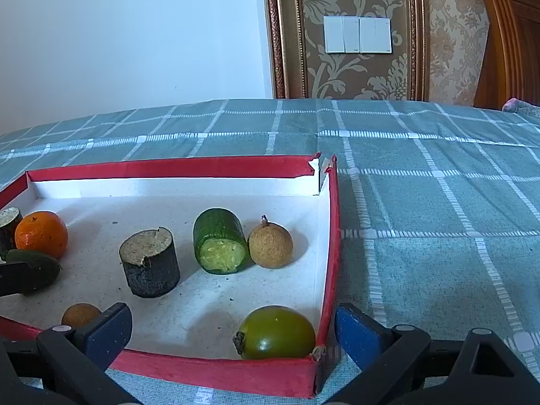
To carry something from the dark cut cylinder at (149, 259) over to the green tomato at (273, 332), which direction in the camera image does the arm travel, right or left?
right

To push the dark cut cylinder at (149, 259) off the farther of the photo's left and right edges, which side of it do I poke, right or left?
left

